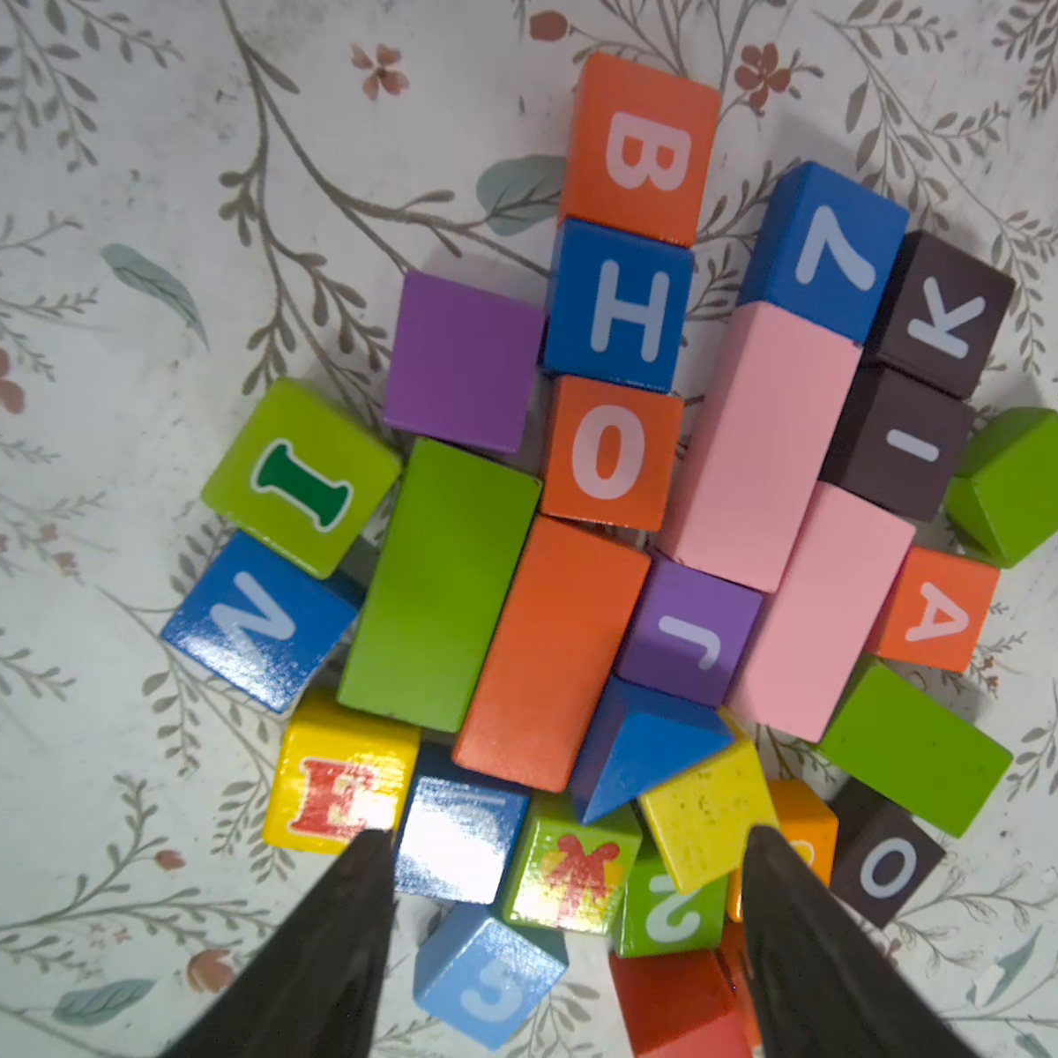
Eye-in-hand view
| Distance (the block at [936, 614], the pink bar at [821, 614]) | 3.4 cm |
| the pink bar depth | 15.3 cm |
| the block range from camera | 15.9 cm |
